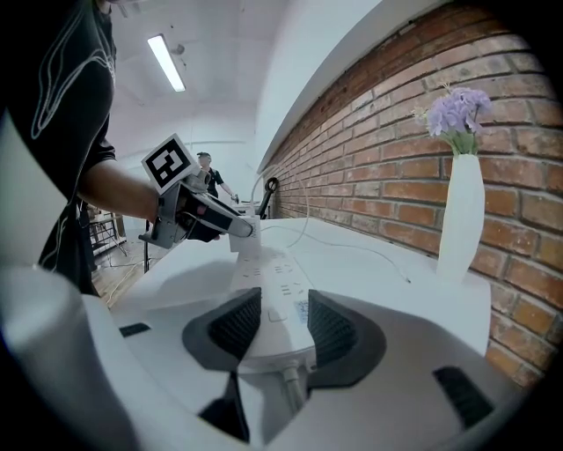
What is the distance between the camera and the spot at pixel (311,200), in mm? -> 809 mm
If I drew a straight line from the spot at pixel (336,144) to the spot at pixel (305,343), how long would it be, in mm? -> 691 mm
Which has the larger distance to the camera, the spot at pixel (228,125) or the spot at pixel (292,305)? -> the spot at pixel (228,125)
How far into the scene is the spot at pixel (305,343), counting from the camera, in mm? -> 90 mm
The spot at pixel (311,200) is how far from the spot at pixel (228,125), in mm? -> 2960 mm
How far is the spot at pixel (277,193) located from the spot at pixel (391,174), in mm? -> 1386 mm
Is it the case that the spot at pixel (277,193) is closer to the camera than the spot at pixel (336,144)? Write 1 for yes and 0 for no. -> 0
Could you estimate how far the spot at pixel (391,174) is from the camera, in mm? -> 316 mm
